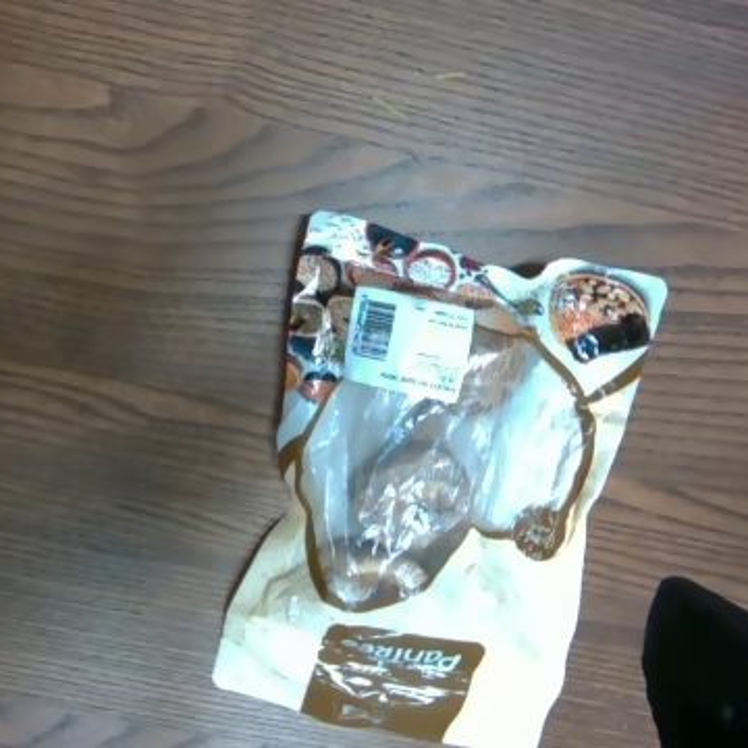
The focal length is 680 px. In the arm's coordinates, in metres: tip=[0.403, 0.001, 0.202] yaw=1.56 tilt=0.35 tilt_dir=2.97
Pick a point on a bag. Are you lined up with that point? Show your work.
Bag: at (445, 478)
Going straight down, the gripper lands at: (251, 400)
Gap right in the picture ≈ 0.084 m
Gap up in the picture ≈ -0.031 m
Picture right, in the arm's axes = (cos(yaw), sin(yaw)) = (cos(1.56), sin(1.56)) = (0.011, 1.000)
Picture up, in the arm's axes = (-sin(yaw), cos(yaw)) = (-1.000, 0.011)
Move = gap right * picture right + gap up * picture up = 0.084 * (0.011, 1.000) + (-0.031) * (-1.000, 0.011) = (0.032, 0.084) m
Target = tip + move = (0.403, 0.001) + (0.032, 0.084) = (0.435, 0.085) m
Distance to move = sqrt(0.032^2 + 0.084^2) = 0.090 m
Lined up (within 0.02 m)? 0.090 >= 0.02, so no
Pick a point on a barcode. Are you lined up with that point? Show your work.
Barcode: at (379, 329)
Going straight down, the gripper lands at: (251, 400)
Gap right in the picture ≈ 0.053 m
Gap up in the picture ≈ 0.034 m
Picture right, in the arm's axes = (cos(yaw), sin(yaw)) = (cos(1.56), sin(1.56)) = (0.011, 1.000)
Picture up, in the arm's axes = (-sin(yaw), cos(yaw)) = (-1.000, 0.011)
Move = gap right * picture right + gap up * picture up = 0.053 * (0.011, 1.000) + 0.034 * (-1.000, 0.011) = (-0.033, 0.053) m
Target = tip + move = (0.403, 0.001) + (-0.033, 0.053) = (0.370, 0.054) m
Distance to move = sqrt((-0.033)^2 + 0.053^2) = 0.062 m
Lined up (within 0.02 m)? 0.062 >= 0.02, so no
